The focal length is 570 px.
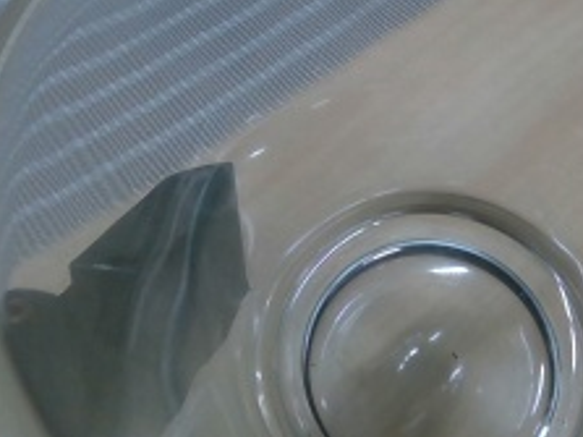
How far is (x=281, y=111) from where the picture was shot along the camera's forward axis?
0.581 feet

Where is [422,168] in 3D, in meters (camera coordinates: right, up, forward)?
(0.039, 0.015, 0.165)

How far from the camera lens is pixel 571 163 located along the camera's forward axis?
16.0 centimetres

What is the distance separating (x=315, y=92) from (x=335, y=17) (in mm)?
34

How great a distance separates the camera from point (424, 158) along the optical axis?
0.17 metres

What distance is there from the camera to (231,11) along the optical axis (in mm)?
199

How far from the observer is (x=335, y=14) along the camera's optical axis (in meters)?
0.20

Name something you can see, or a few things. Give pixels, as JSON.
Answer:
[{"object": "clear glass", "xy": [435, 338]}]

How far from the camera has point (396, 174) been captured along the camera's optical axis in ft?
0.54

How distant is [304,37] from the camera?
0.19 m

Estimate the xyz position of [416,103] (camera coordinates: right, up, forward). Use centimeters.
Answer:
(4.0, 3.7, 17.5)

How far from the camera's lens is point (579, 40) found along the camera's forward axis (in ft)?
0.58
